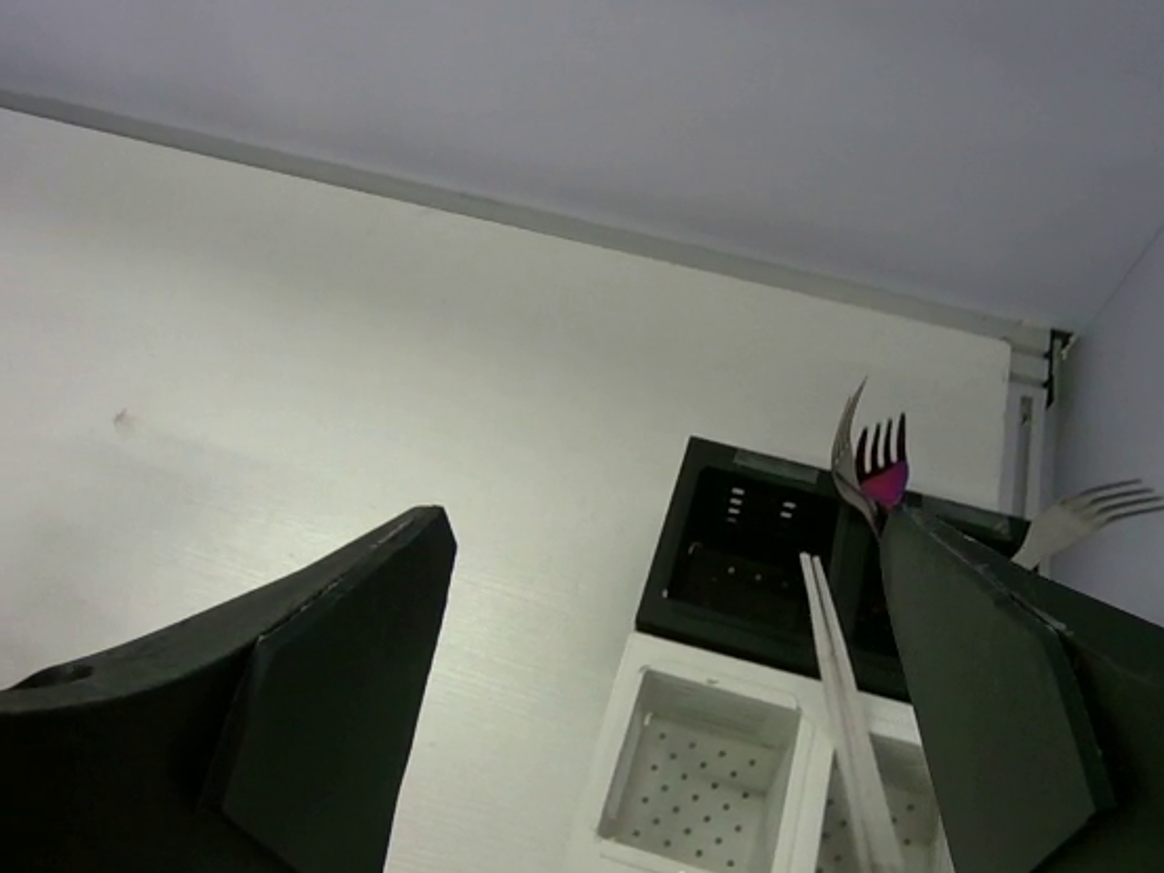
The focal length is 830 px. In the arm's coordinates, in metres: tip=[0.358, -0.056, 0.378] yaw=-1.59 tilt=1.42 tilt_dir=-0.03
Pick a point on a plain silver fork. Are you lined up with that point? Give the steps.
Plain silver fork: pixel (1074, 518)
Where the gripper would land if lowered straight down: (647, 793)
Error right in the image ≈ 0.198 m
Error up in the image ≈ 0.100 m
Image right, in the arm's axes = (cos(yaw), sin(yaw)) = (cos(-1.59), sin(-1.59)) = (-0.019, -1.000)
Image up, in the arm's axes = (-sin(yaw), cos(yaw)) = (1.000, -0.019)
Move = error right · image right + error up · image up = 0.198 · (-0.019, -1.000) + 0.100 · (1.000, -0.019) = (0.096, -0.200) m
Target = tip + move = (0.358, -0.056) + (0.096, -0.200) = (0.454, -0.256) m
Distance to move = √(0.096² + (-0.200)²) = 0.222 m
Lined up (within 0.02 m)? 0.222 ≥ 0.02, so no
